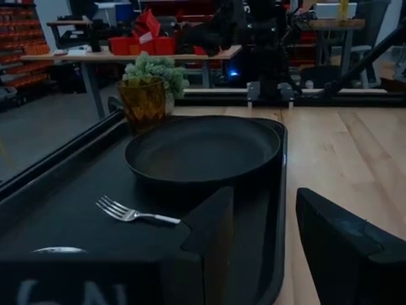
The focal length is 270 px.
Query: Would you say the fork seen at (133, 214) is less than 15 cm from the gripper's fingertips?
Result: no
